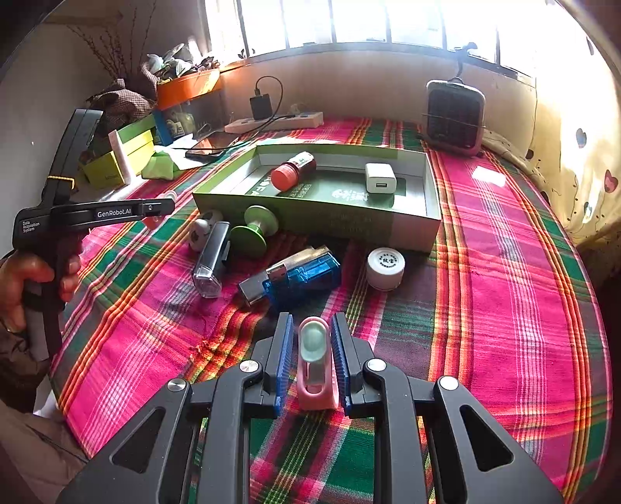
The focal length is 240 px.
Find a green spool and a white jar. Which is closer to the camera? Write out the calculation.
Green spool: at (252, 232), depth: about 18.1 cm
White jar: at (385, 268), depth: about 15.4 cm
Depths: 15.4 < 18.1
Answer: white jar
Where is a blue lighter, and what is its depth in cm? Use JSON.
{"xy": [299, 277], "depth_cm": 15.5}
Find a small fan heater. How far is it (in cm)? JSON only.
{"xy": [454, 116], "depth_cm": 29.5}
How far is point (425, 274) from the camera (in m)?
0.168
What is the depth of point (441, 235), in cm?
19.5
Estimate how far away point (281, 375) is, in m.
0.074
